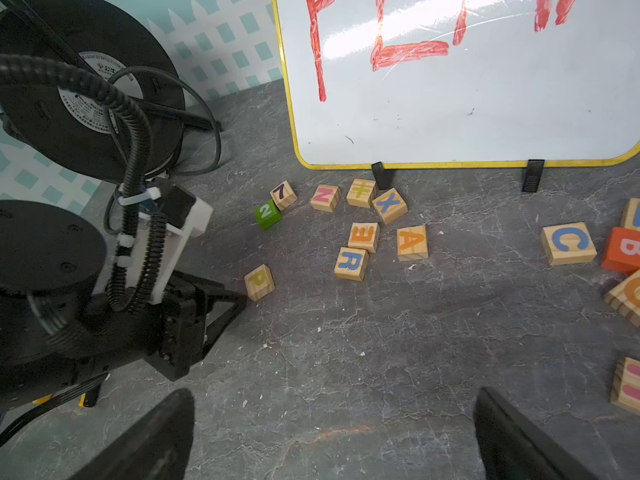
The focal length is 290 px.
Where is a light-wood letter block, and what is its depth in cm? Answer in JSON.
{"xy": [567, 241], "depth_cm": 24.2}
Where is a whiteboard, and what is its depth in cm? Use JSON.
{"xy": [499, 82], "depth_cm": 26.4}
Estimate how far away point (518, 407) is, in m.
0.215
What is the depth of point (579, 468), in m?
0.063
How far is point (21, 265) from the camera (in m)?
0.136
